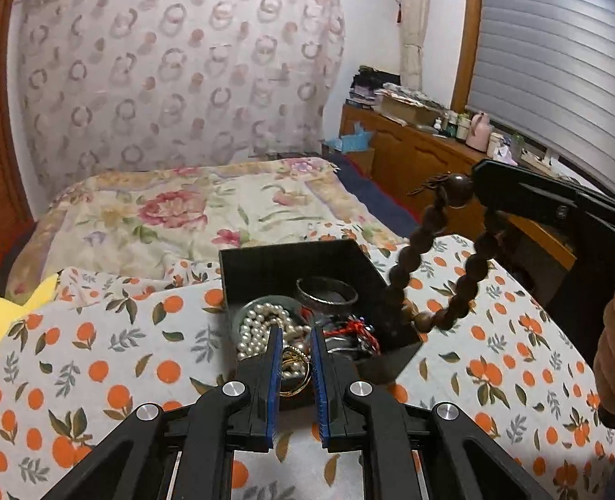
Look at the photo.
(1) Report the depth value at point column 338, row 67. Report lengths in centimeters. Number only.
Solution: 181.7
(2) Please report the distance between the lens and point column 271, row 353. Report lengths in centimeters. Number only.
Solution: 9.9
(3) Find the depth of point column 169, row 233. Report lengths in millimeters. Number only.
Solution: 789
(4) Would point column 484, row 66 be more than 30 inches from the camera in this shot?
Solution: Yes.
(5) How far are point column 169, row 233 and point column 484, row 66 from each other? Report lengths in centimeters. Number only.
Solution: 209.3
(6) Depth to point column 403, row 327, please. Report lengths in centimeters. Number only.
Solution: 20.0
